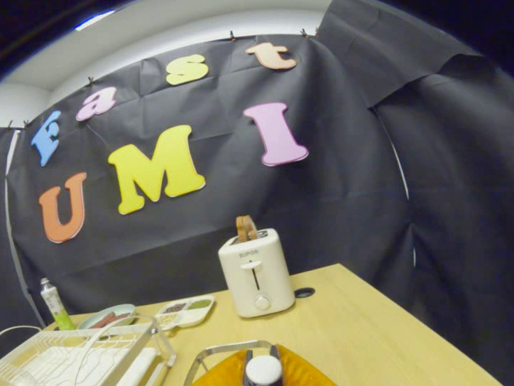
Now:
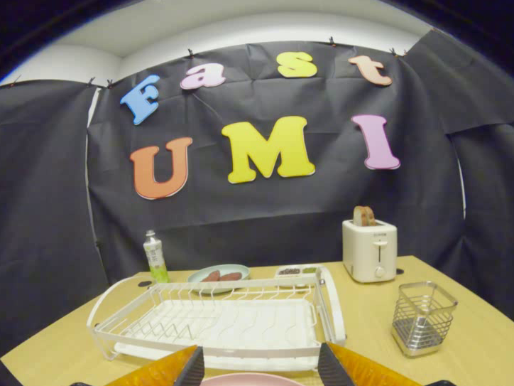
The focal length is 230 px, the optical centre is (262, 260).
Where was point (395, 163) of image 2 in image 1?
[302, 153]
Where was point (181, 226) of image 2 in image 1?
[87, 267]
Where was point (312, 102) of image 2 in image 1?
[200, 105]
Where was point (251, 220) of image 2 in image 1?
[145, 252]
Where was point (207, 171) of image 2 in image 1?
[102, 205]
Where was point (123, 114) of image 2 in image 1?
[34, 156]
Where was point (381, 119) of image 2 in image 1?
[280, 106]
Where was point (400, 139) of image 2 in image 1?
[307, 124]
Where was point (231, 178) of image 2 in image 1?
[121, 209]
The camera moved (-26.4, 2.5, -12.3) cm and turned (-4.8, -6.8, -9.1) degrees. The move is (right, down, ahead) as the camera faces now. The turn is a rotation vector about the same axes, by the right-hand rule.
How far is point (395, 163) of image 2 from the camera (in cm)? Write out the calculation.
In image 1: (302, 153)
Lens distortion: too large to triangulate
Depth ≈ 74.3 cm
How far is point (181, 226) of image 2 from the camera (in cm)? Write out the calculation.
In image 1: (87, 267)
Lens distortion: too large to triangulate
Depth ≈ 92.0 cm
